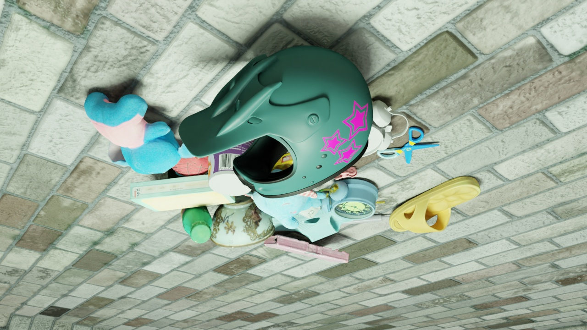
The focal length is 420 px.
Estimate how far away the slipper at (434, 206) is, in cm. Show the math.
Edge pixels: (393, 230), (479, 186)
Real size across the view ~ 23.8 cm
Size in the image = sqrt((479 - 393)**2 + (230 - 186)**2) = 97 px
Distance from the camera = focal length * real size / size in the image = 420 * 23.8 / 97 = 103.1 cm
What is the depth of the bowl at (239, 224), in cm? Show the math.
Edge pixels: (211, 228), (275, 228)
Real size across the view ~ 15.5 cm
Size in the image = 275 - 211 = 64 px
Distance from the camera = focal length * real size / size in the image = 420 * 15.5 / 64 = 101.7 cm
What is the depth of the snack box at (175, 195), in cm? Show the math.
Edge pixels: (130, 186), (234, 200)
Real size across the view ~ 23.1 cm
Size in the image = sqrt((234 - 130)**2 + (200 - 186)**2) = 105 px
Distance from the camera = focal length * real size / size in the image = 420 * 23.1 / 105 = 92.4 cm
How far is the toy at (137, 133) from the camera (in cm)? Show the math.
Edge pixels: (95, 91), (162, 173)
Real size across the view ~ 19.5 cm
Size in the image = sqrt((162 - 95)**2 + (173 - 91)**2) = 106 px
Distance from the camera = focal length * real size / size in the image = 420 * 19.5 / 106 = 77.3 cm
